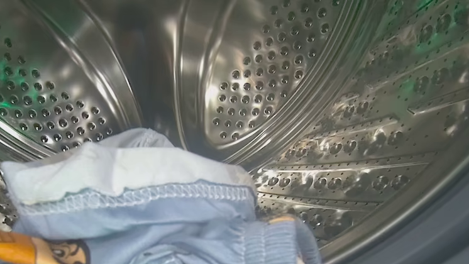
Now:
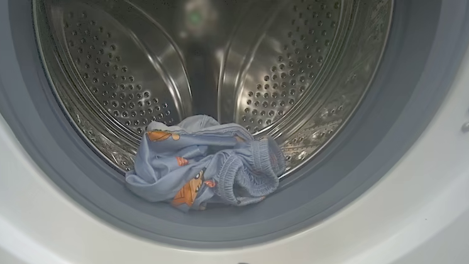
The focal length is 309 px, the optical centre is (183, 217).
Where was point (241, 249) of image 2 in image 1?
out of view
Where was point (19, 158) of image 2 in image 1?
out of view
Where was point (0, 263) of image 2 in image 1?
out of view
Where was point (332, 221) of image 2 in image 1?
out of view
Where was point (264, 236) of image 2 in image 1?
out of view
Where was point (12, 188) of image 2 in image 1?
out of view
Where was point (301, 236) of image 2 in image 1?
out of view
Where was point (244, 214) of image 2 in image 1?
out of view
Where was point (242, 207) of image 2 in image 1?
out of view
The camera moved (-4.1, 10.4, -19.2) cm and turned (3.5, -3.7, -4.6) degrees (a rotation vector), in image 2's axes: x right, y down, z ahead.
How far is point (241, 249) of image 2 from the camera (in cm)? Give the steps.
Match in image 1: out of view, so can't triangulate
Depth by eye ≈ 28.7 cm
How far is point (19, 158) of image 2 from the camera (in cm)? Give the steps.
Match in image 1: out of view, so can't triangulate
Depth by eye ≈ 22.4 cm
